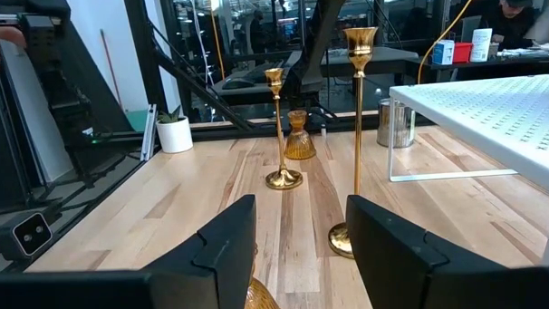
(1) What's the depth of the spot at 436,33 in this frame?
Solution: I'd estimate 2964 millimeters.
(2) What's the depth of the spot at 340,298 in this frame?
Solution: I'd estimate 288 millimeters.
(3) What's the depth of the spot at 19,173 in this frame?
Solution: I'd estimate 2350 millimeters.
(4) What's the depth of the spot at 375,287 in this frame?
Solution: I'd estimate 82 millimeters.
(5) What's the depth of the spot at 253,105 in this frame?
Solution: I'd estimate 1138 millimeters.
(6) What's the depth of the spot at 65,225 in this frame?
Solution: I'd estimate 456 millimeters.
